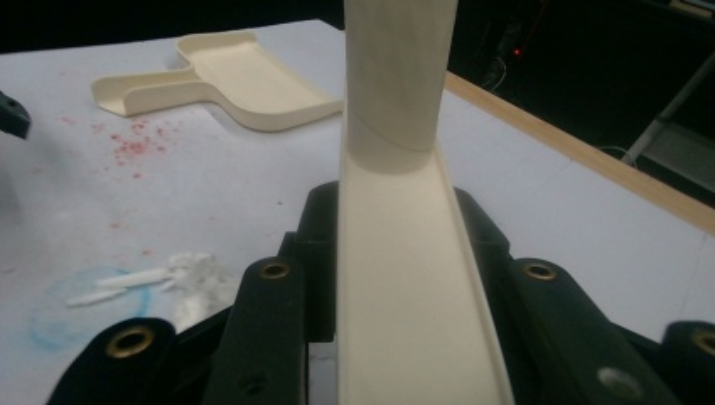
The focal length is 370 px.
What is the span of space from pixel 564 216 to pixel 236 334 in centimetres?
29.7

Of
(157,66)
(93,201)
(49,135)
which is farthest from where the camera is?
(157,66)

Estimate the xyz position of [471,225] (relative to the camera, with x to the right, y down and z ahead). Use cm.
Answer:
(2.8, 0.6, 8.8)

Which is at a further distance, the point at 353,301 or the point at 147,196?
the point at 147,196

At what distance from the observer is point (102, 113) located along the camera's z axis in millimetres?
287

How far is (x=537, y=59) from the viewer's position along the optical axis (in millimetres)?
1612

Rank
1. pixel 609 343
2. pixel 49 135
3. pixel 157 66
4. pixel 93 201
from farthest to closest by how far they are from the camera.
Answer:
pixel 157 66, pixel 49 135, pixel 93 201, pixel 609 343

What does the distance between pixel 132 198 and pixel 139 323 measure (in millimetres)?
198

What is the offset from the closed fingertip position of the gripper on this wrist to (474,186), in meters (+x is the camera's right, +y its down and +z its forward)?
(0.087, -0.019, 0.187)

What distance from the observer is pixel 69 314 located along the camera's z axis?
17.1cm

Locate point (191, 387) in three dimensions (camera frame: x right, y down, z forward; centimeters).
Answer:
(-2.8, 3.1, 6.2)

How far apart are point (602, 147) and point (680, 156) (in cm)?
24.7

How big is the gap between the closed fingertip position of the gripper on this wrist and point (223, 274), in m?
0.123

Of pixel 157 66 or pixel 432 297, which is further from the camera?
pixel 157 66

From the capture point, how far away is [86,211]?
21.6 cm

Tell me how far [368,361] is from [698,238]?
364 mm

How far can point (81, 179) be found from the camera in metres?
0.233

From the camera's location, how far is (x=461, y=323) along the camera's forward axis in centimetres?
6.9

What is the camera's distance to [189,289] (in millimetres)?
190

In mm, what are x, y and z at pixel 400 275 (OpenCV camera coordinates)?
(9, 15, 76)

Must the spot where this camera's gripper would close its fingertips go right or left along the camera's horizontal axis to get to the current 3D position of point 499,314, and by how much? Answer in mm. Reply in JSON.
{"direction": "right", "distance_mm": 20}

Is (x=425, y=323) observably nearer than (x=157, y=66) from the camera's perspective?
Yes

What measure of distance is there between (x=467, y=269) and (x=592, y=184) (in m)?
0.320

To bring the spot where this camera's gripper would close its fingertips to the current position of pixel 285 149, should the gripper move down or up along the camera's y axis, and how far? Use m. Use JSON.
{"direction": "up", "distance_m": 0.049}

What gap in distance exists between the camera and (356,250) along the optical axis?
0.263 ft

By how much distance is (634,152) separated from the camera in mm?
1353

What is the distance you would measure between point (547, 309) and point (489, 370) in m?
0.014
